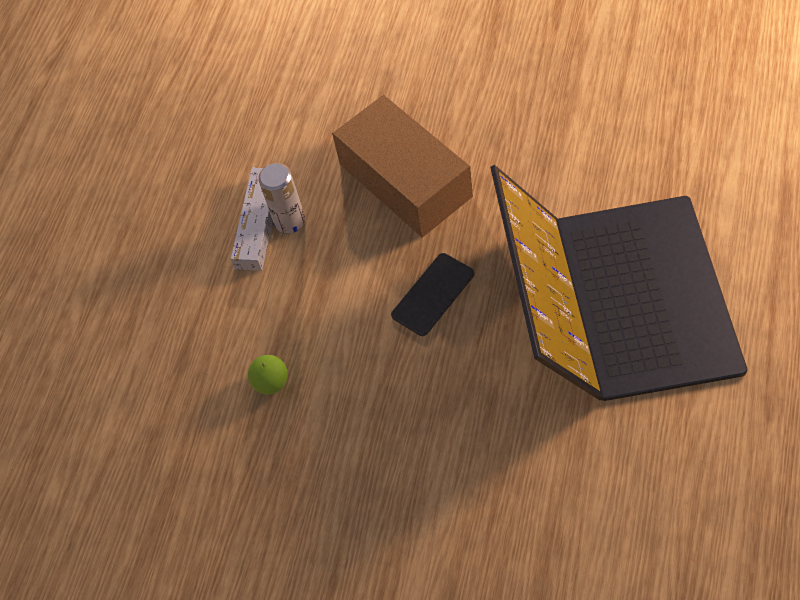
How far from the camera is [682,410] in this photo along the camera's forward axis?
1705 mm

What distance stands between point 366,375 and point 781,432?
0.619 m

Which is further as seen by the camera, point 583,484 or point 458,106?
point 458,106

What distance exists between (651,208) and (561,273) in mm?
210

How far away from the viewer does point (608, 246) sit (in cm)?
184.2

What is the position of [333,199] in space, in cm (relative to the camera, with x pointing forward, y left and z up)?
(195.9, 11.3, 17.0)

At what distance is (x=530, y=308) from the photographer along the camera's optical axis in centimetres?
161.1

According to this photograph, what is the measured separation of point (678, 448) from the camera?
5.500 ft

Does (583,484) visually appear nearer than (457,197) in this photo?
Yes

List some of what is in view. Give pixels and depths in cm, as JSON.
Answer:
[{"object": "laptop", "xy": [619, 295], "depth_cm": 179.6}, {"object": "can", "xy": [281, 198], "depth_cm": 184.1}]

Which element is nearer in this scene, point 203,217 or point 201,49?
point 203,217

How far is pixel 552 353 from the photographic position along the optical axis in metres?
1.610

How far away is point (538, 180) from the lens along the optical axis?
1.934 metres

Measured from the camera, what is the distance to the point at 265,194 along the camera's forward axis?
72.51 inches

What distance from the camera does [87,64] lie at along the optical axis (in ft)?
7.125

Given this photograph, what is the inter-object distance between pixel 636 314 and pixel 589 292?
0.264 ft

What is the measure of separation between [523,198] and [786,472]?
55.5 cm

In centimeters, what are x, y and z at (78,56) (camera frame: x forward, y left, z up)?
(218.4, 60.7, 46.0)
